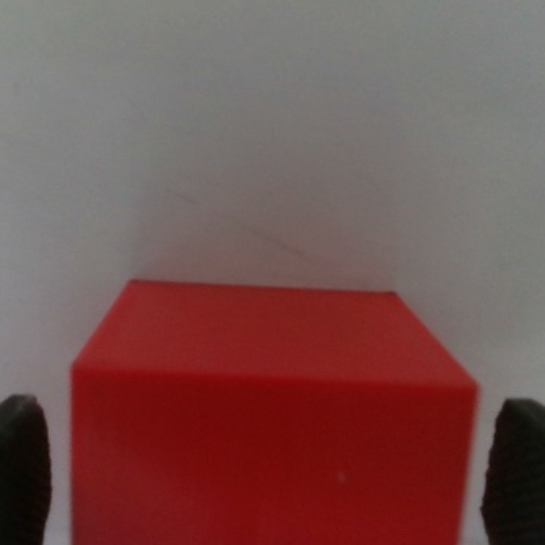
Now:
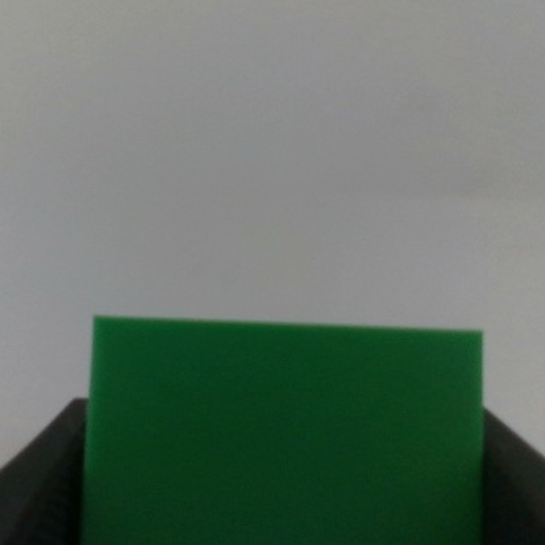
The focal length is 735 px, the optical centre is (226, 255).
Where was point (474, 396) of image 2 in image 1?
on the gripper
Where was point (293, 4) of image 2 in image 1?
out of view
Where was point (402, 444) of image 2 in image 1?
moved
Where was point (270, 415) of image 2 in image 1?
moved
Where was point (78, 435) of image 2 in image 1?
on the gripper
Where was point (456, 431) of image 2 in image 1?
on the gripper
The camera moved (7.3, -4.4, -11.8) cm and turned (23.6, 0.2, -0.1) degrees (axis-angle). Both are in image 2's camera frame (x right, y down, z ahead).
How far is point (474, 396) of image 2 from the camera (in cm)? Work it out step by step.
In image 1: it moves with the camera, so can't triangulate
Estimated depth ≈ 10.7 cm
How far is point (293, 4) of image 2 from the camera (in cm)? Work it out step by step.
In image 1: out of view, so can't triangulate
Estimated depth ≈ 29.6 cm
